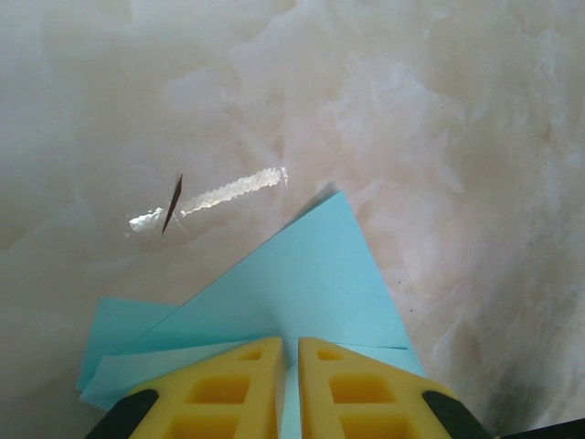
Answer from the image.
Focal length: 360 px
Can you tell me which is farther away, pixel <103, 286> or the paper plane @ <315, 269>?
The paper plane @ <315, 269>.
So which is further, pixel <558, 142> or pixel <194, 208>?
Pixel <558, 142>.
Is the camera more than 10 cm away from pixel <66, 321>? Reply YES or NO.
NO.
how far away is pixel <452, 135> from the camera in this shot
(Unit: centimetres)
13.5 cm.
